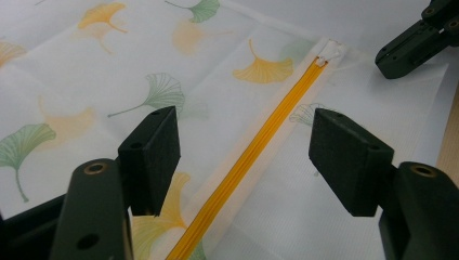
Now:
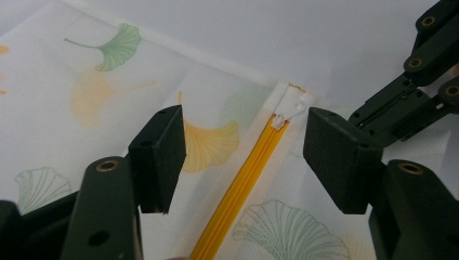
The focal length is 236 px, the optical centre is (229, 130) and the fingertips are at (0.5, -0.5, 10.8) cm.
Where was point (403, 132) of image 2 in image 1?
[416, 57]
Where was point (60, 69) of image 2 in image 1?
[164, 19]
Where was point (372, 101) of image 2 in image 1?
[397, 39]
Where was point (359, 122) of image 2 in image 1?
[386, 53]
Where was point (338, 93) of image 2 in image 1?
[366, 47]
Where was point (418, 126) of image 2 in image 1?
[428, 52]
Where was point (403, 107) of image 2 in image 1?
[418, 38]
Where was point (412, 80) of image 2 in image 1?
[427, 22]
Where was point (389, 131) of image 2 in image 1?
[407, 58]
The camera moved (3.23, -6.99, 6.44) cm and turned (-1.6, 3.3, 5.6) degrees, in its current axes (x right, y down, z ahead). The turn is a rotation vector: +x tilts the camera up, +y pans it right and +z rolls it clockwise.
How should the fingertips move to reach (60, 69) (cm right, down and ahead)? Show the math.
In image 1: (164, 19)
Lens distortion: small
With the camera's turn undone = (164, 19) rotated by (1.6, -3.3, -5.6) degrees = (137, 16)
Shift in x = 137 - 60 = 77 px
Pixels from centre = 137 - 229 = -92 px
Depth = (focal length × move right - pixels from centre × move ahead) / shift = (236 × 3.23 - (-92) × 6.44) / 77 = (762.28 - (-592.48)) / 77 = 1354.76 / 77 = 17.6 cm
Right of the camera ≈ -12.8 cm
Down from the camera ≈ -4.5 cm
From the fingertips = (right, down, depth) - fingertips = (-12.8, -4.5, 17.6) - (0.5, -0.5, 10.8) = (-13.3, -4.0, 6.8) cm
Between the fingers? no
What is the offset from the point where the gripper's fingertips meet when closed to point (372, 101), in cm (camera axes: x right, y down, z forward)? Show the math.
In image 1: (397, 39)
Lens distortion: small
With the camera's turn undone = (397, 39) rotated by (1.6, -3.3, -5.6) degrees = (370, 20)
Shift in y = 20 - 101 = -81 px
Pixels from centre = 20 - 130 = -110 px
Depth = (focal length × move down - pixels from centre × move ahead) / shift = (236 × (-6.99) - (-110) × 6.44) / (-81) = (-1649.64 - (-708.4)) / (-81) = -941.24 / (-81) = 11.6 cm
Right of the camera = (x - centre x) × depth / focal length = (372 - 229) × 11.6 / 236 = 7.0 cm
Down from the camera = (y - centre y) × depth / focal length = (101 - 130) × 11.6 / 236 = -1.4 cm
From the fingertips = (right, down, depth) - fingertips = (7.0, -1.4, 11.6) - (0.5, -0.5, 10.8) = (6.5, -0.9, 0.8) cm
Between the fingers? no
